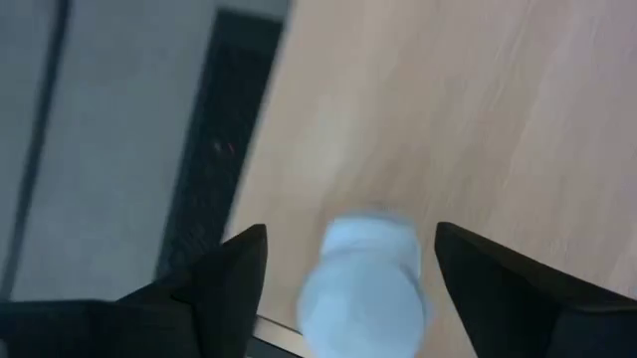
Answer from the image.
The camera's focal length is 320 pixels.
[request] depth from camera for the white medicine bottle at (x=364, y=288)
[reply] I'd estimate 9.7 cm.
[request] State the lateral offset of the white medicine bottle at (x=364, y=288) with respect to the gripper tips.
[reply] Maybe 0.3 cm right.
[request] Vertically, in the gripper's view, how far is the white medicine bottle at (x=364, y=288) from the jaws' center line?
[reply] A correction of 0.8 cm down.
